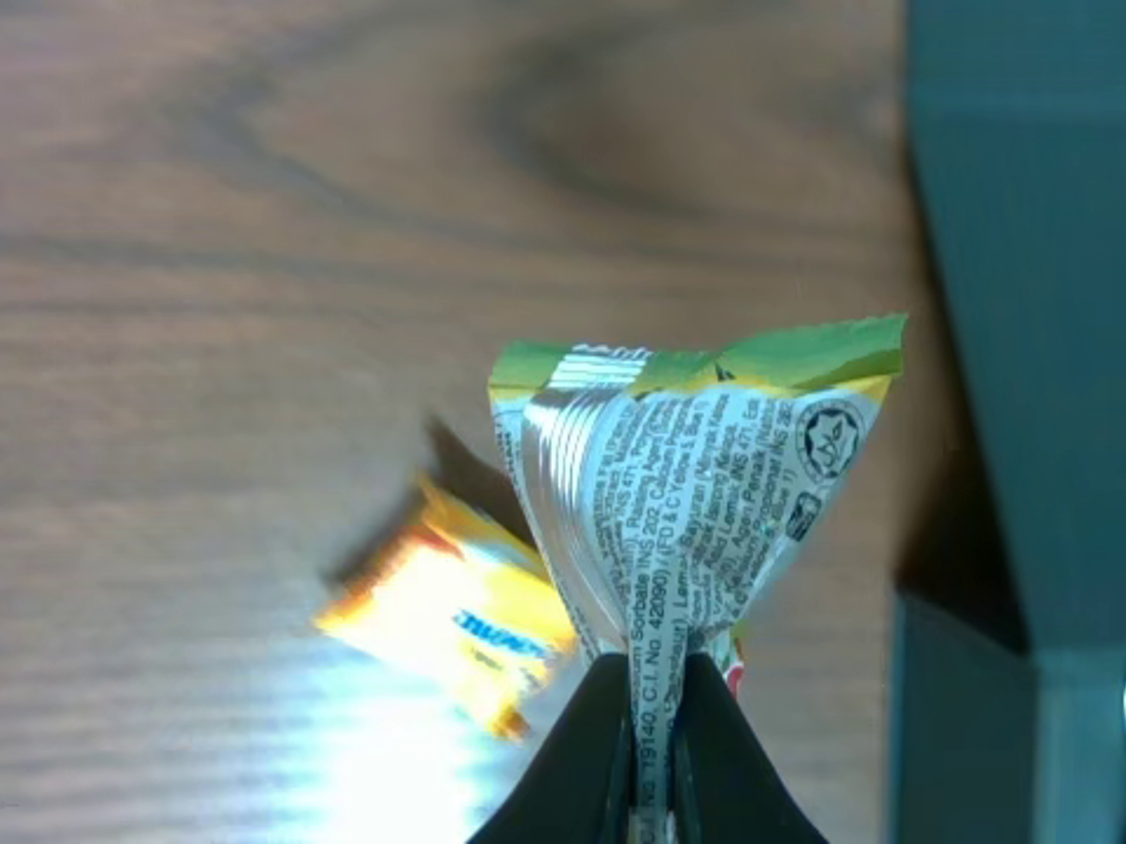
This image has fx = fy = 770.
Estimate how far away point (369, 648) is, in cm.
22.5
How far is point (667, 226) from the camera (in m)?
0.250
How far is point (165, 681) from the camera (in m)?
0.239
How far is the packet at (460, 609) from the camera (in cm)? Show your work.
Real size ≈ 6.2 cm
Endpoints: (375, 556), (552, 666)
Apparent size = √((552 − 375)² + (666 − 556)²) = 208 px
Depth = focal length × real size ÷ apparent size = 770 × 6.2 ÷ 208 = 23.0 cm
